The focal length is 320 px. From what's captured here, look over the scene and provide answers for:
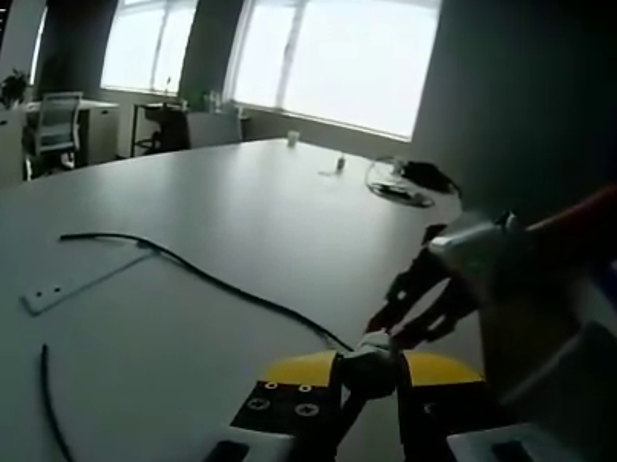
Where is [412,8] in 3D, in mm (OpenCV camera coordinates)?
(743, -1742, 2007)

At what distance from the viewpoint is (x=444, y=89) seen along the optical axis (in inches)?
79.47

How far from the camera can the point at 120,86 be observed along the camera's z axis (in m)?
3.711

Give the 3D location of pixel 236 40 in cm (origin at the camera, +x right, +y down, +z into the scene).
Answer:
(-78.1, -182.3, 274.4)

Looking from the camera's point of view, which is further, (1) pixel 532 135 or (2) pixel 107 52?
(2) pixel 107 52

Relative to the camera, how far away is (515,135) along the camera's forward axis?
1.863m

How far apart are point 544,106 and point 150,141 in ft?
11.475

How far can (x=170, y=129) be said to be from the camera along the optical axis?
9.221 ft

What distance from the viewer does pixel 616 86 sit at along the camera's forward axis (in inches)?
53.33

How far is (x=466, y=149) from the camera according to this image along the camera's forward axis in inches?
81.25

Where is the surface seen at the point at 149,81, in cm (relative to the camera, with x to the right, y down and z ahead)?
(-208.5, -178.4, 343.1)

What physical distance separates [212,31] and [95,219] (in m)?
3.074

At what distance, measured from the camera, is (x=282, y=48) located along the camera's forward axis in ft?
8.526

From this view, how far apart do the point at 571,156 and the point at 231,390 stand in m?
2.464

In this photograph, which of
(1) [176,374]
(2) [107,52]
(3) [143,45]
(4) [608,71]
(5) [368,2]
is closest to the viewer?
(1) [176,374]

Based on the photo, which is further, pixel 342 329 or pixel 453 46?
pixel 453 46

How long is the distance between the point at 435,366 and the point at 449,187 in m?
1.623

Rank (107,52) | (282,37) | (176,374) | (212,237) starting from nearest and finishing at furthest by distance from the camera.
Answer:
(176,374) → (212,237) → (282,37) → (107,52)

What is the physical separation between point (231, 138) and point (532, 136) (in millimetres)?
1990

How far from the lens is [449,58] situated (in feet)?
6.357

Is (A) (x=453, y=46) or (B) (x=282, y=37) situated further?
(B) (x=282, y=37)

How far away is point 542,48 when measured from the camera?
1574 millimetres

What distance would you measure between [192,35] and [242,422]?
3860 mm
